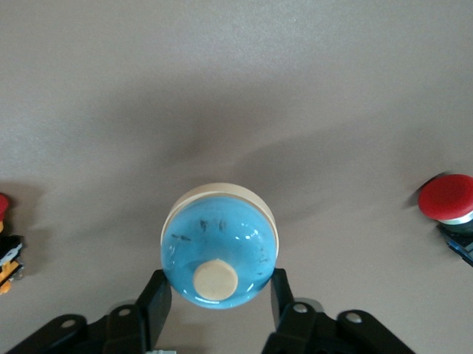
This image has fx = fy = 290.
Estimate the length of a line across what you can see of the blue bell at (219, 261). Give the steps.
Real size ≈ 6.1 cm
Endpoints: (219, 183), (219, 309)
Size in the image = 309 − 183 = 126 px
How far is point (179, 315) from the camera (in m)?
0.249
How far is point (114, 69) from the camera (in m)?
0.179
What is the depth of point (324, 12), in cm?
17.1
